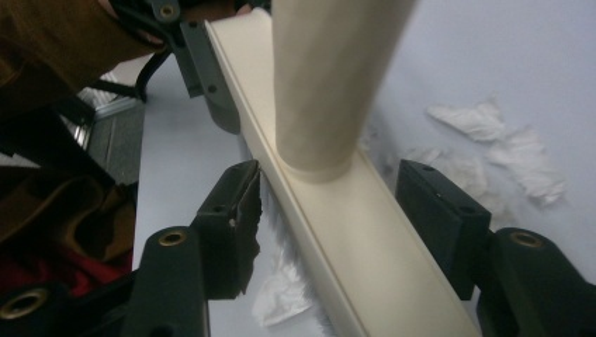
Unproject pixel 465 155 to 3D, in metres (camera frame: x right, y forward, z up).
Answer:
(0.121, 0.219, 0.009)

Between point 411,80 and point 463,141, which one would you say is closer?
point 463,141

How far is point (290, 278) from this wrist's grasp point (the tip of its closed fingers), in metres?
0.116

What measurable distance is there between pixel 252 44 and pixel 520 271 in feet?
0.393

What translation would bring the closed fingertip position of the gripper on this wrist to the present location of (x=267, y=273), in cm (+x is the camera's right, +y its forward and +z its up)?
(-3.0, 10.0, -6.6)

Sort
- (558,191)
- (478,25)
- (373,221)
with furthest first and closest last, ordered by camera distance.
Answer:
(478,25) → (558,191) → (373,221)

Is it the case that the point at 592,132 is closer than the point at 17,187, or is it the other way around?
the point at 592,132

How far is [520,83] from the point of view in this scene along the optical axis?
23.8cm

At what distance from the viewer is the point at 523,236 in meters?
0.066

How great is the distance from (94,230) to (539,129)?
0.422 metres

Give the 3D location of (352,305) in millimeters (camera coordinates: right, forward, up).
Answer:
(13, 72, -32)

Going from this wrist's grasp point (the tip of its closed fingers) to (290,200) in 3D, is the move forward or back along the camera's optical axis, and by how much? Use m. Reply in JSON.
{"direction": "back", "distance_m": 0.028}

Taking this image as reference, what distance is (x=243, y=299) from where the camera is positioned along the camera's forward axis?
205 mm

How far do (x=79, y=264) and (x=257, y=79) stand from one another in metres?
0.315

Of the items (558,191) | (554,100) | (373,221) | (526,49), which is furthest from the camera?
(526,49)

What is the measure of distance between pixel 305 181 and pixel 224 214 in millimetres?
26

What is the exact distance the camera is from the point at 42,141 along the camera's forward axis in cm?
41.6

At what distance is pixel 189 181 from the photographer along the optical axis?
26.8 centimetres

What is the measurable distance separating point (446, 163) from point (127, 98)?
148.6 centimetres

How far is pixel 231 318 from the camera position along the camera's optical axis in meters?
0.201

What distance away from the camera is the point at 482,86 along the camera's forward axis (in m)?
0.245

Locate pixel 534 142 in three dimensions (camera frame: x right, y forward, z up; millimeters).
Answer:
(166, 212, 18)

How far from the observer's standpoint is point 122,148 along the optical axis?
1239mm

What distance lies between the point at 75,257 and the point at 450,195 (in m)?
0.365

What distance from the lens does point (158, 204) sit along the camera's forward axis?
264 mm

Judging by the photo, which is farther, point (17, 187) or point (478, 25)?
point (17, 187)

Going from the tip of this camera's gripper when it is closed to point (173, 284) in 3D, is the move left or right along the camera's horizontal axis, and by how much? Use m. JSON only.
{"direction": "left", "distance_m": 0.031}
